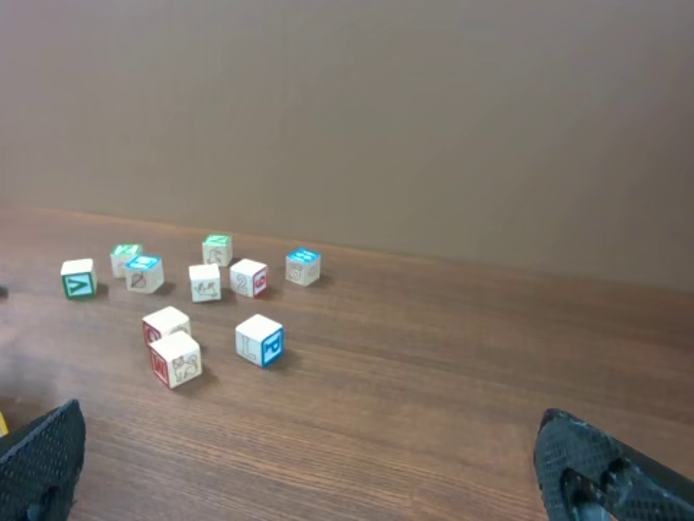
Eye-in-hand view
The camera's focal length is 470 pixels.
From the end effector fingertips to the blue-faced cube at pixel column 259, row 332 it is 0.308 meters.
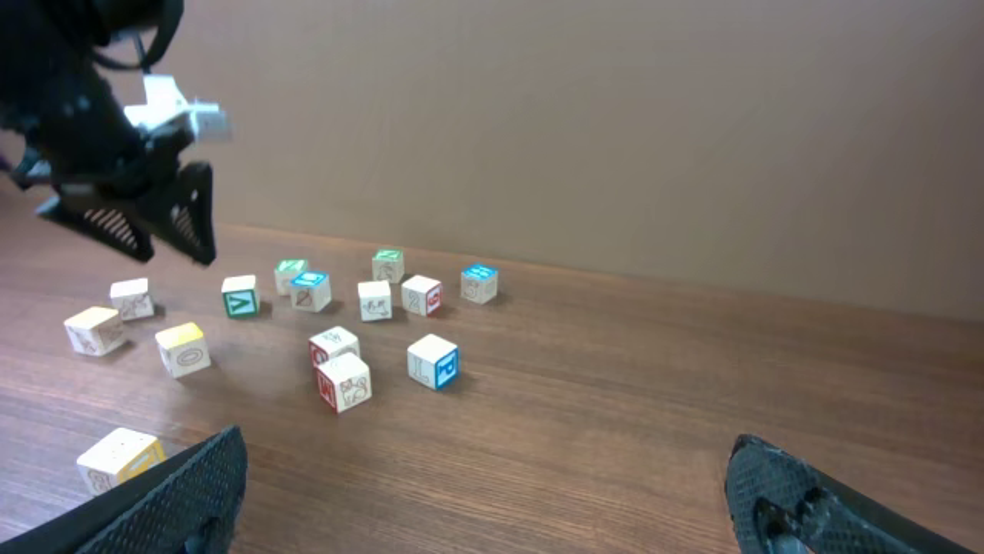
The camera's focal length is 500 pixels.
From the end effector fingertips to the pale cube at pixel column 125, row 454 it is 0.298 meters.
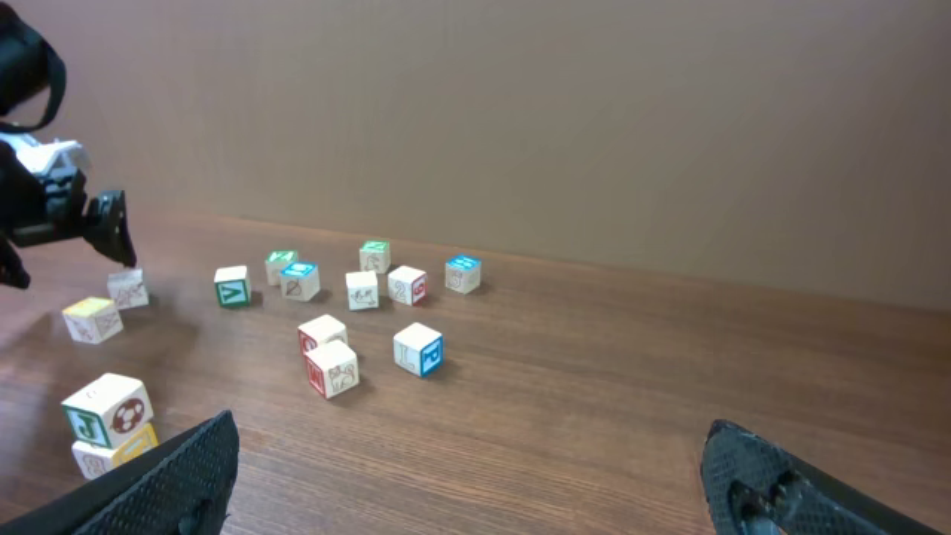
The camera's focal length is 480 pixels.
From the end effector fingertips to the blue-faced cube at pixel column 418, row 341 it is 0.308 meters.
